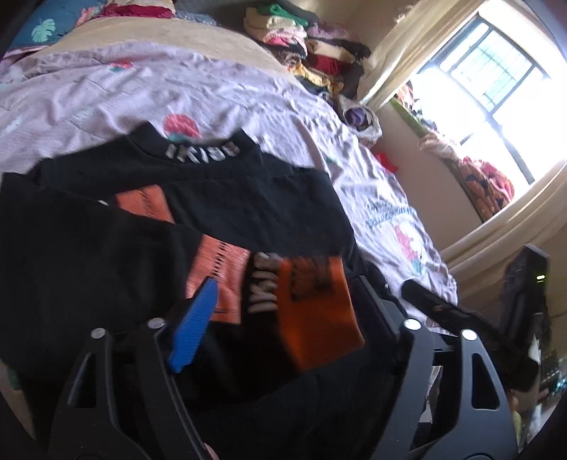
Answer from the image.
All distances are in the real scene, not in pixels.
Q1. So how far is the point at (190, 334) from the point at (450, 252)? Round it. Spell it out.
A1. One hundred sixty-three centimetres

Q2. the depth at the point at (190, 334)? Round it. Spell it out.
A2. Eight centimetres

Q3. I want to know how far the point at (355, 357) is from the camera. Round it. Spell it out.
A3. Seventeen centimetres

Q4. Give me the depth of the point at (317, 123). Round it. Spell it out.
A4. Fifty-two centimetres

Q5. Does the point at (467, 251) sit beyond the 200 centimetres mark from the camera?
A5. No

Q6. Checking: how far is the point at (274, 184) from my camera right now? Round it. Spell it out.
A6. Twenty-six centimetres

Q7. I'd like the distance from the camera to the point at (450, 252). Round it. Spell it out.
A7. One hundred eighteen centimetres

